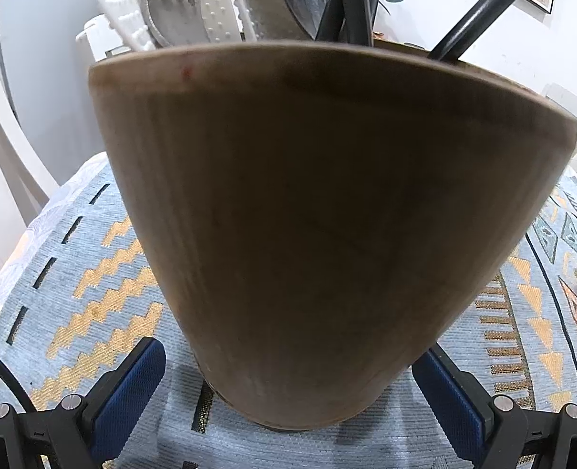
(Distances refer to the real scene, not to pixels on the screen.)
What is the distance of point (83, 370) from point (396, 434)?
0.169m

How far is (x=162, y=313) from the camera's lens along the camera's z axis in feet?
0.523

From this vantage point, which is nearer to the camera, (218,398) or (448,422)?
(448,422)

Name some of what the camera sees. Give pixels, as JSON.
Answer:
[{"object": "holder", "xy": [318, 232]}]

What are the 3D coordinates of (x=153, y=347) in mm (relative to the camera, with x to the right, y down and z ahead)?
(-52, 42, 101)

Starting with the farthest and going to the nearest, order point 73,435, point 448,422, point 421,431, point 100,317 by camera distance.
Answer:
1. point 100,317
2. point 421,431
3. point 448,422
4. point 73,435

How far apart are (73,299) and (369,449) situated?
19.9 centimetres

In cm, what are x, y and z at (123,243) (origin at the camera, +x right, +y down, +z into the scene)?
(-12.5, 0.4, 20.2)

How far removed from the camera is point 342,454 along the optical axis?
0.105 meters

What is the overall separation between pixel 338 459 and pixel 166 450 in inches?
3.12

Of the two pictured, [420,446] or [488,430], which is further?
[420,446]

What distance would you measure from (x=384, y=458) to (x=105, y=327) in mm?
168

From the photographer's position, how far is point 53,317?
0.148 m

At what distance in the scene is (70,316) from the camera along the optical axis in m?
0.150

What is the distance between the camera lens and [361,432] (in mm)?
113

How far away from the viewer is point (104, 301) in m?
0.162

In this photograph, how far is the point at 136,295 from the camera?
169 mm

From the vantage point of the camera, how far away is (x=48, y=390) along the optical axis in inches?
4.36
